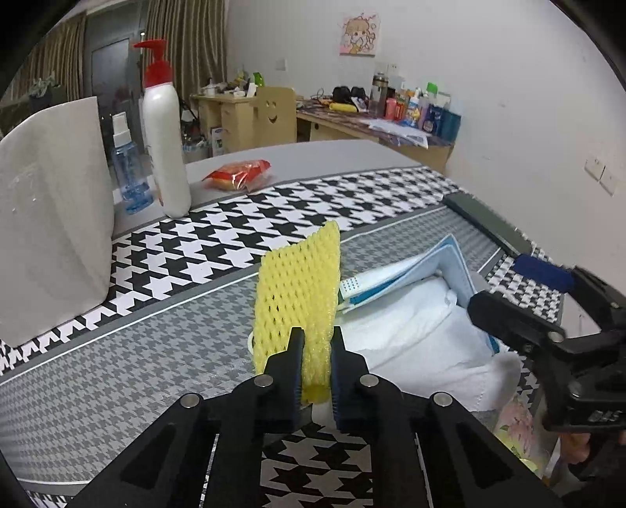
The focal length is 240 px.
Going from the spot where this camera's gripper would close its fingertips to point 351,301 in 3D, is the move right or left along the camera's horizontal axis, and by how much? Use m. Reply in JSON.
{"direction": "right", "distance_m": 0.022}

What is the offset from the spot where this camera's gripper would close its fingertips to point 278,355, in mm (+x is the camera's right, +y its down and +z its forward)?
(-15, 0, -35)

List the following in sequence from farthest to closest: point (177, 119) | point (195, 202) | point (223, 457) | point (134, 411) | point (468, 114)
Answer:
1. point (468, 114)
2. point (195, 202)
3. point (177, 119)
4. point (134, 411)
5. point (223, 457)

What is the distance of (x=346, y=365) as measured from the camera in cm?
8.9

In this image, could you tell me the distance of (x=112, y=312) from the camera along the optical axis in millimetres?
139

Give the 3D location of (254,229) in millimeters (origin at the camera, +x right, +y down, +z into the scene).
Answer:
(-58, -40, 223)

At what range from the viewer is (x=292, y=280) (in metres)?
0.149

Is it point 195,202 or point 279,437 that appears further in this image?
point 195,202

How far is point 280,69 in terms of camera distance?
1.549 metres

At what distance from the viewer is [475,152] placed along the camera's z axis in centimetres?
79.6

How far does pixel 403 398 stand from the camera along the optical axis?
7.2 centimetres

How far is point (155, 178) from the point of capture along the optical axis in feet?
0.631

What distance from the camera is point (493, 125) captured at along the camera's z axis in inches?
26.15

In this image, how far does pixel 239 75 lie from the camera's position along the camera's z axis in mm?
1898

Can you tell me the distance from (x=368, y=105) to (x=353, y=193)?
102.1cm

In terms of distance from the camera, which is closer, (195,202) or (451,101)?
(195,202)

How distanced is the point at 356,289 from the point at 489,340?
91 millimetres

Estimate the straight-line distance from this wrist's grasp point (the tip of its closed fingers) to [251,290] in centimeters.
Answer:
6.6

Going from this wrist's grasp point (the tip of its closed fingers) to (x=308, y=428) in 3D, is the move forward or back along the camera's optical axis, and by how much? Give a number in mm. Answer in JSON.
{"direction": "back", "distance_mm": 21}

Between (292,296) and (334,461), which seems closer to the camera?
(334,461)

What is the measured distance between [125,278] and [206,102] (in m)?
2.533

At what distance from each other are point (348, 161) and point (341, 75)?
1321 mm

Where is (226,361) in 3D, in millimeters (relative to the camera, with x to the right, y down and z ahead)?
(-53, 54, 132)

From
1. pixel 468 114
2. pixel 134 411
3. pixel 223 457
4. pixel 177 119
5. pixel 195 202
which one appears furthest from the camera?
pixel 468 114

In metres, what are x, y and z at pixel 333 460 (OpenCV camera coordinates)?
(0.010, 0.099, 0.097)

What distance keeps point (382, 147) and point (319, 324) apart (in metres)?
0.525

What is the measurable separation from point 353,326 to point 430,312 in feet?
0.164
